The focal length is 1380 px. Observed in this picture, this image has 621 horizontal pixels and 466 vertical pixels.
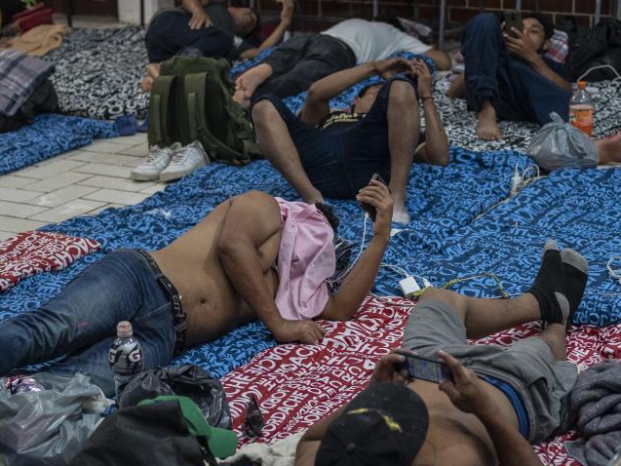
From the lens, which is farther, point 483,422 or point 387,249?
point 387,249

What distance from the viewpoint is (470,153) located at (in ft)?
22.7

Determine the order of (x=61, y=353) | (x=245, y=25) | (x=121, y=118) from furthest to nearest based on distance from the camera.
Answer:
(x=245, y=25) > (x=121, y=118) > (x=61, y=353)

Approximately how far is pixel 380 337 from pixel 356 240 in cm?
108

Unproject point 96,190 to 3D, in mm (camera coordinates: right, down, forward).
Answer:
(-1063, -207, 6908)

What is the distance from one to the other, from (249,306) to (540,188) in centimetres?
200

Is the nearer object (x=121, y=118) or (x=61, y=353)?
(x=61, y=353)

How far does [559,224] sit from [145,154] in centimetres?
263

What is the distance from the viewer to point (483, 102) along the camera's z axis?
24.7 feet

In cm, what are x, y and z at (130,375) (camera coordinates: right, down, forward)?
(-56, 45, 431)

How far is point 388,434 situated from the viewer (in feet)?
10.2

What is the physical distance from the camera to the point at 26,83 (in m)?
8.11

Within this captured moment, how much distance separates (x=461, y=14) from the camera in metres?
10.5

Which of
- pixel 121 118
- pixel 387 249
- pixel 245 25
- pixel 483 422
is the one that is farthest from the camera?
pixel 245 25

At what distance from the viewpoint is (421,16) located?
1063 cm

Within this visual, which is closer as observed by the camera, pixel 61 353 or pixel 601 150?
pixel 61 353

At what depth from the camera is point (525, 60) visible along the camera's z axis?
307 inches

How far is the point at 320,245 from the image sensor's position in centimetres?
489

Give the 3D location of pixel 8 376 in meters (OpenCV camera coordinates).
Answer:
(-0.91, 0.43, 4.17)

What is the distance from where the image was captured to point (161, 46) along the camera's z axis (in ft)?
28.6

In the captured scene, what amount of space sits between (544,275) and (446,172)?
80.9 inches

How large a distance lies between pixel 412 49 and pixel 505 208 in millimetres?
2945

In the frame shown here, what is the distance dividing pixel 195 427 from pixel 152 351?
897 mm
